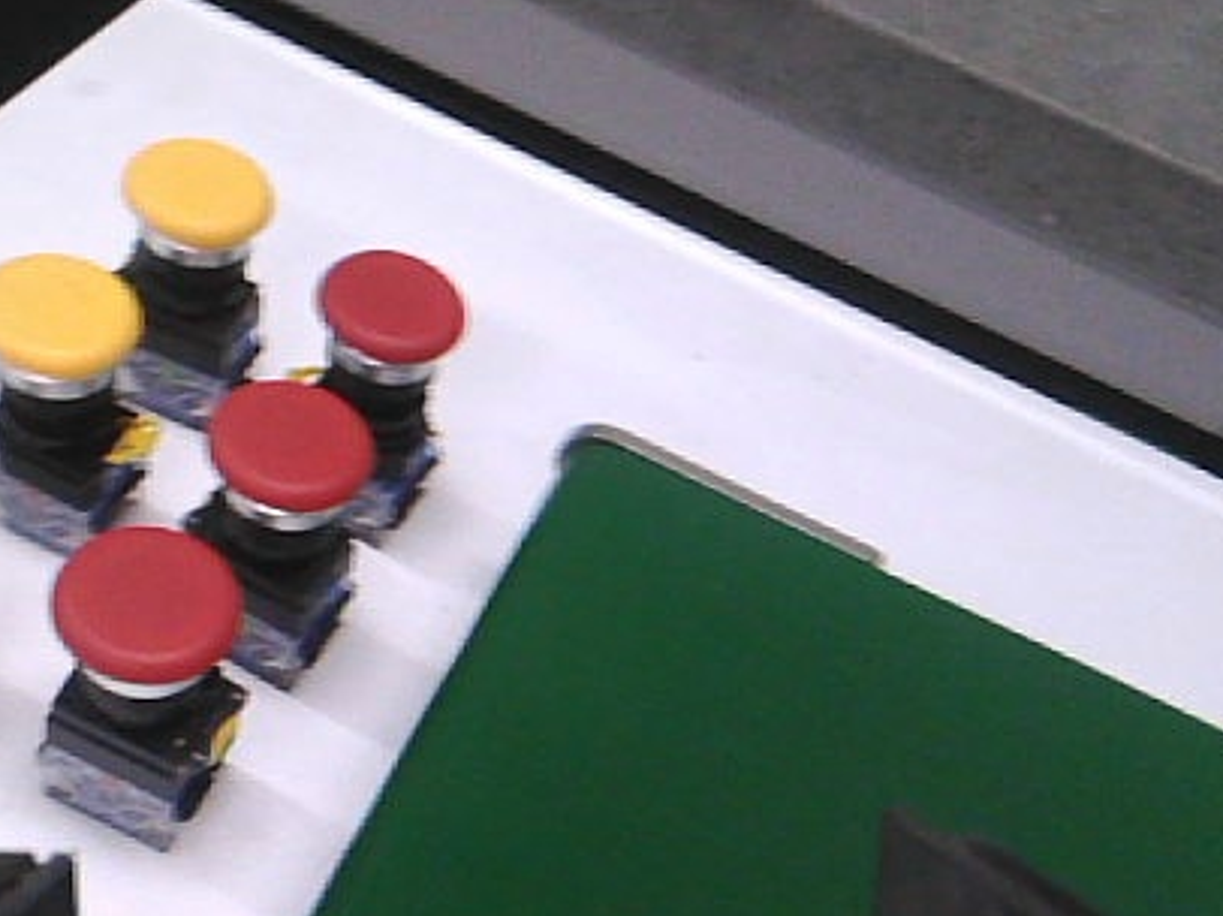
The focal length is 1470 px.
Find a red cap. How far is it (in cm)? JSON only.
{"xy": [149, 604], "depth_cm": 29.7}
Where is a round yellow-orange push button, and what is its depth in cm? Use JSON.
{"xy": [61, 317], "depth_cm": 34.1}
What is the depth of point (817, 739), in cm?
32.2
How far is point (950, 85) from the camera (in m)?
0.46
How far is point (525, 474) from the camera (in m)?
0.45
